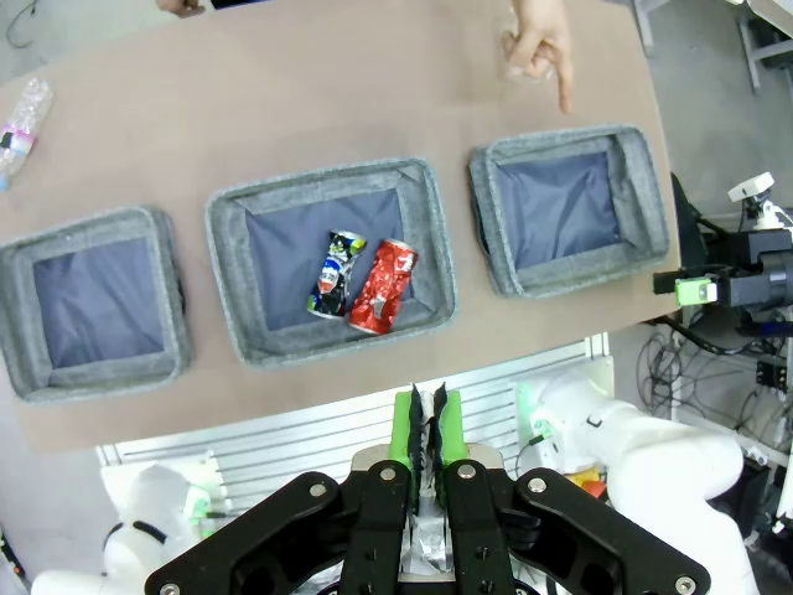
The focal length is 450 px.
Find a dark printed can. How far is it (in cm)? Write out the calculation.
Pixel: (328, 296)
Edges: (324, 316), (349, 231)
Size in the image = sqrt((349 - 324)**2 + (316 - 231)**2) = 89 px
Physical size ~ 11.0 cm
Depth = focal length * physical size / size in the image = 450 * 11.0 / 89 = 55.6 cm
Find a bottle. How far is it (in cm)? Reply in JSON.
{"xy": [37, 98], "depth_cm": 44.1}
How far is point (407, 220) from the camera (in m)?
0.609
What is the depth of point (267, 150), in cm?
56.6
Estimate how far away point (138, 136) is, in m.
0.522
